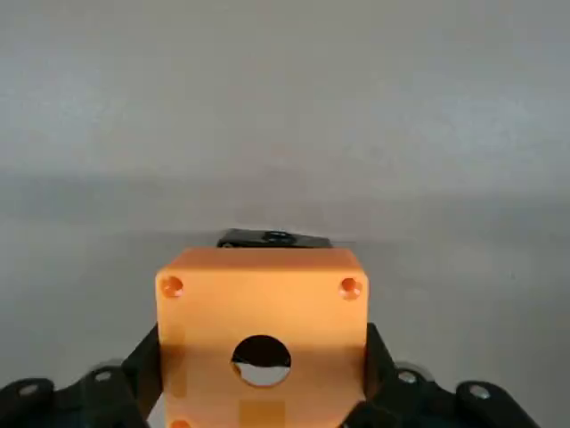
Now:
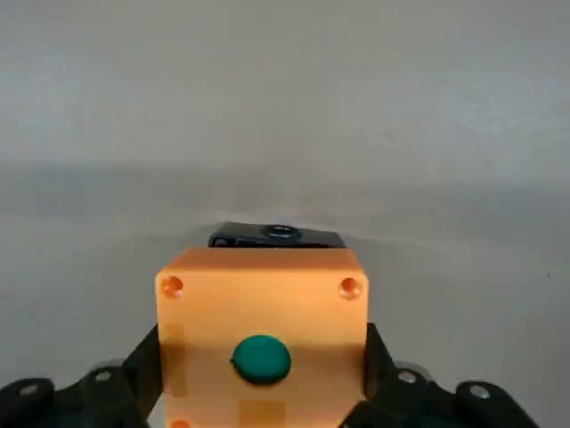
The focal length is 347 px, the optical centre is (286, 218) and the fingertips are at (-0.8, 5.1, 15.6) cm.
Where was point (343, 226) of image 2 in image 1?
[335, 232]
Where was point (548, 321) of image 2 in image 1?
[516, 319]
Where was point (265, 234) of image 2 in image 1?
[265, 239]
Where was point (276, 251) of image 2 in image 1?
[277, 250]
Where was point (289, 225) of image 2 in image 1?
[285, 231]
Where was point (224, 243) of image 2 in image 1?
[229, 248]
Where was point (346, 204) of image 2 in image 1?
[337, 213]
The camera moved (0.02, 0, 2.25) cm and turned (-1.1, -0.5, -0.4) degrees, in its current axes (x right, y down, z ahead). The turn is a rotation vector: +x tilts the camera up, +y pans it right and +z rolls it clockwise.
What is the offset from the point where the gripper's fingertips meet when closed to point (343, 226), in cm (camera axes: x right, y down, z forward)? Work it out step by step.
Same point in image 1: (335, 232)
Lens distortion: small
Corrected for the turn = (335, 232) rotated by (1.1, 0.5, 0.4) degrees = (338, 226)
Parallax in x = 338 - 343 = -5 px, too small to triangulate
Depth ≈ 19.7 cm
Right of the camera = (x - centre x) * depth / focal length = (343 - 286) * 19.7 / 347 = 3.2 cm
Down from the camera = (y - centre y) * depth / focal length = (226 - 218) * 19.7 / 347 = 0.5 cm
Offset = (right, down, depth) - fingertips = (3.2, 0.5, 19.7) - (-0.8, 5.1, 15.6) = (4.0, -4.6, 4.1) cm
Between the fingers? no
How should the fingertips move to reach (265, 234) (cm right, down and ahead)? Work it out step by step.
Same point in image 1: (265, 239)
Lens distortion: small
Corrected for the turn = (265, 239) rotated by (1.1, 0.5, 0.4) degrees = (268, 232)
Parallax in x = 268 - 265 = 3 px, too small to triangulate
Depth ≈ 18.5 cm
Right of the camera = (x - centre x) * depth / focal length = (265 - 286) * 18.5 / 347 = -1.1 cm
Down from the camera = (y - centre y) * depth / focal length = (234 - 218) * 18.5 / 347 = 0.9 cm
Offset = (right, down, depth) - fingertips = (-1.1, 0.9, 18.5) - (-0.8, 5.1, 15.6) = (-0.3, -4.2, 2.9) cm
Between the fingers? no
